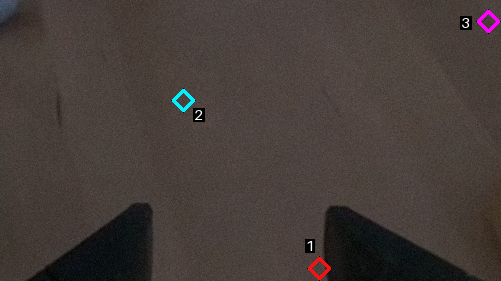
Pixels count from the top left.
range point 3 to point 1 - 20.7 centimeters.
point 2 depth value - 33.8 centimeters.
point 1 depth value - 27.9 centimeters.
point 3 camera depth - 36.5 centimeters.
